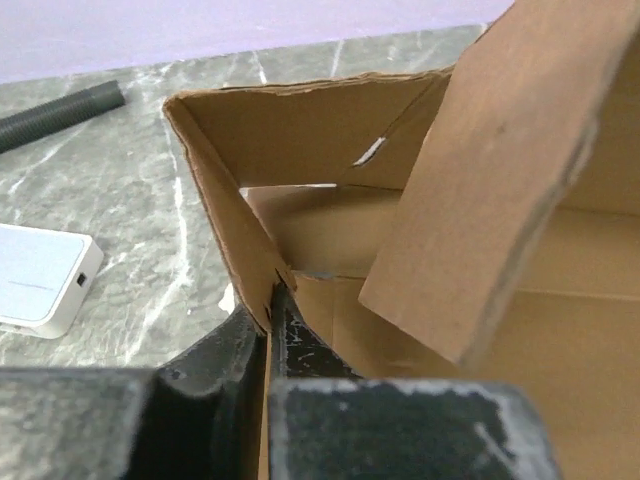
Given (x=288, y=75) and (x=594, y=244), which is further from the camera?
(x=288, y=75)

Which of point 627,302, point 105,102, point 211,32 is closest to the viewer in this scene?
point 627,302

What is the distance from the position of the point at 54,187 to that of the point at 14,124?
7.5 cm

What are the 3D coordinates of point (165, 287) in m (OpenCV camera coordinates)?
(-0.107, 0.033, 0.290)

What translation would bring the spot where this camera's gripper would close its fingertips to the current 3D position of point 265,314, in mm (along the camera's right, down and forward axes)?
(2, 1, -37)

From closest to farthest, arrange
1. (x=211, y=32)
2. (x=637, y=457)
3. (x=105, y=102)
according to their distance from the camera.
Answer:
(x=637, y=457) → (x=105, y=102) → (x=211, y=32)

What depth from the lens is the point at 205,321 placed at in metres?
0.28

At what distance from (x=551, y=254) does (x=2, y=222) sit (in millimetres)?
404

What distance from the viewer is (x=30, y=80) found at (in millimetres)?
429

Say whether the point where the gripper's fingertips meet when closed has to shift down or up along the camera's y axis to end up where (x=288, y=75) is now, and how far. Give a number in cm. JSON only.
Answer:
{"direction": "up", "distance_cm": 17.9}

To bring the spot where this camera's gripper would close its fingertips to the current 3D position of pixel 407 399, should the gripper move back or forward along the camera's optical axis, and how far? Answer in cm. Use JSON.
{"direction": "back", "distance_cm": 11.5}

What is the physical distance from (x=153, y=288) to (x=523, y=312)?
23.9 cm

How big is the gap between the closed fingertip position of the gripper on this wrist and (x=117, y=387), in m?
0.12

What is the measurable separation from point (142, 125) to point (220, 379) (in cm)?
36.9

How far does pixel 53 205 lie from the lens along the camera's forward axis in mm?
333

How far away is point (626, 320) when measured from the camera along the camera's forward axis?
10.58 inches

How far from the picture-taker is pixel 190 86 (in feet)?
1.37

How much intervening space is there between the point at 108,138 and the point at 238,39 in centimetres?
16.8

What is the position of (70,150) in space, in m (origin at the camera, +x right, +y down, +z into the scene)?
(-0.222, -0.080, 0.368)

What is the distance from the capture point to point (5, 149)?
365mm

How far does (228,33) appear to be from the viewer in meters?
0.43

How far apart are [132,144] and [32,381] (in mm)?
380

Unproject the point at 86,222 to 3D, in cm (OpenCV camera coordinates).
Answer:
(-18.2, -1.4, 32.3)

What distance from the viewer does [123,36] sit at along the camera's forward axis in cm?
41.6

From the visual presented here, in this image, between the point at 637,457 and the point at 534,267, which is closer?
the point at 637,457

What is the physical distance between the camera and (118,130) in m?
0.38

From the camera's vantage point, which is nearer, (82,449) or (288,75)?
(82,449)
